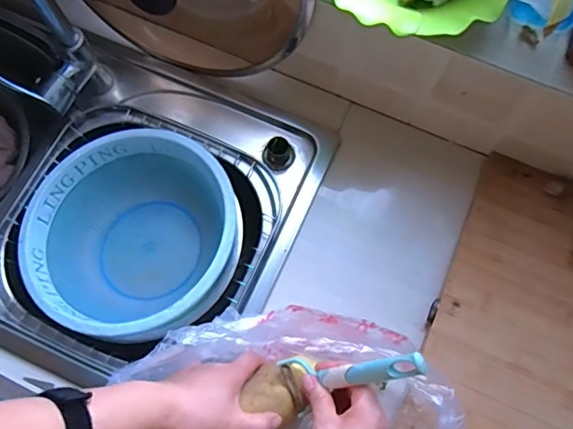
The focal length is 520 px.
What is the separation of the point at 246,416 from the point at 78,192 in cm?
35.5

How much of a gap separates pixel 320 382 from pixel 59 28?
1.550ft

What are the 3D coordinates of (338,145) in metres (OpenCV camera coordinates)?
(0.067, -0.088, 0.663)

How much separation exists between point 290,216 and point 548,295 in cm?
31.0

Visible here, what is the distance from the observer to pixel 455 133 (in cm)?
66.0

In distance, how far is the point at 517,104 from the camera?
562 mm

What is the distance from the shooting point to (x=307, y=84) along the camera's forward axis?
2.263 feet

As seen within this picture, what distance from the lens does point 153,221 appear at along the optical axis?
0.681 meters

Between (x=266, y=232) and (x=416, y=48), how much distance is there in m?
0.272

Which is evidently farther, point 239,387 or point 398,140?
point 398,140

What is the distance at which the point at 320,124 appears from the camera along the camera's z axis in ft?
2.382

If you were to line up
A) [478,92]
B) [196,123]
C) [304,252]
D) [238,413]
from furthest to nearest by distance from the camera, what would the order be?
[196,123], [304,252], [478,92], [238,413]

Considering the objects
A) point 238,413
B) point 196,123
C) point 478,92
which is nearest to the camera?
point 238,413

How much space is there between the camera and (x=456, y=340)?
58.2cm

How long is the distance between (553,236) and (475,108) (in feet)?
0.587

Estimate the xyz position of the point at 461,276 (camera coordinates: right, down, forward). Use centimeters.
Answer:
(20.5, 7.2, 60.9)

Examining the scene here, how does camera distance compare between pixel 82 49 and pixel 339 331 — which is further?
pixel 82 49

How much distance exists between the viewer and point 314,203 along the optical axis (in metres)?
0.649

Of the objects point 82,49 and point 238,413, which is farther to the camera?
point 82,49

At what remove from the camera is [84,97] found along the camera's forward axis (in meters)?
0.667

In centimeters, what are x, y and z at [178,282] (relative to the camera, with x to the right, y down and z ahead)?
(-13.5, 8.5, 65.1)

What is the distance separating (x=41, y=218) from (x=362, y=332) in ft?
1.290

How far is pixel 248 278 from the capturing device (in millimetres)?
628
